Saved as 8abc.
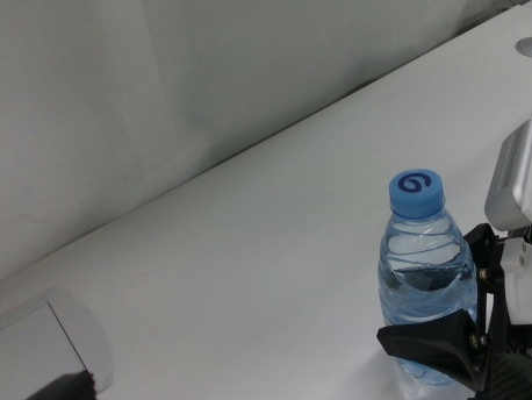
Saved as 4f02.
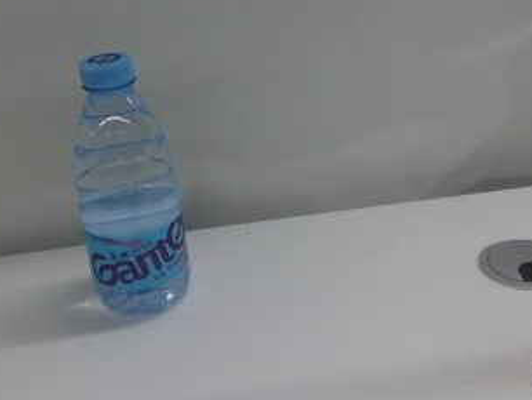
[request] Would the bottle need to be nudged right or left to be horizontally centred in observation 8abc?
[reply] left
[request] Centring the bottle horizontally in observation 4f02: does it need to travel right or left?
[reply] right
